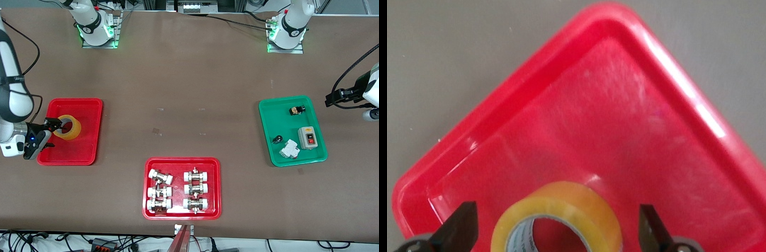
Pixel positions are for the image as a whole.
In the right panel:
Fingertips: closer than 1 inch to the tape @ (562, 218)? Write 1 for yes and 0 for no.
0

